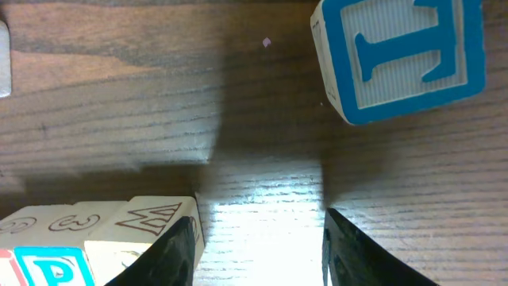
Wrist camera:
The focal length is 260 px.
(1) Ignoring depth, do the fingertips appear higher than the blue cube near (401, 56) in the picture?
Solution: no
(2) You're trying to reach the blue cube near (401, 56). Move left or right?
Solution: right
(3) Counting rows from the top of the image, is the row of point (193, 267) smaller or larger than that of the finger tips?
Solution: larger
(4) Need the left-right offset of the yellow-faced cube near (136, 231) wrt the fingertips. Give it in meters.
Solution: left 0.040 m
